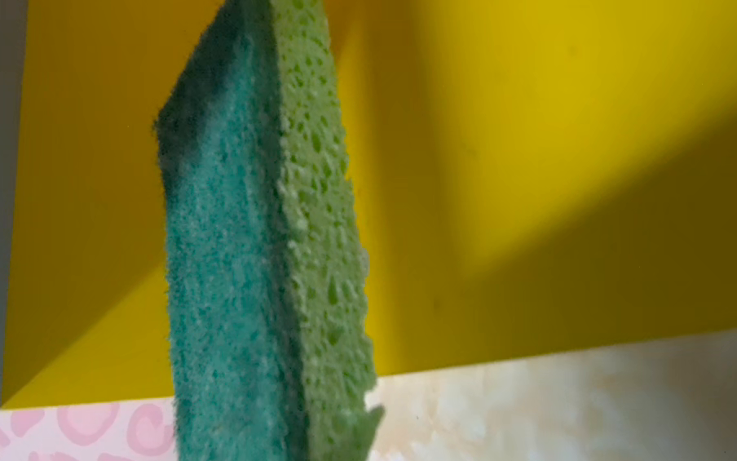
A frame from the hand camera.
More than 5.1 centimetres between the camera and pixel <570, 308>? yes
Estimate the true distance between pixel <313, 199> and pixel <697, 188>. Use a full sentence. The distance from pixel <313, 199> to pixel <697, 188> is 5.8 centimetres.
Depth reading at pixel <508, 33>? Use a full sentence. The distance between the lens and pixel <508, 33> is 11.6 centimetres.
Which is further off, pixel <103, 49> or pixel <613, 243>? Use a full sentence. Between pixel <103, 49> and pixel <613, 243>, the object deeper in the scene is pixel <103, 49>.
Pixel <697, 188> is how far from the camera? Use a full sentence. In this image, the depth of pixel <697, 188> is roughly 8.0 centimetres.
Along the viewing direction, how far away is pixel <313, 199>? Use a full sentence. Pixel <313, 199> lies at roughly 10.0 centimetres from the camera.
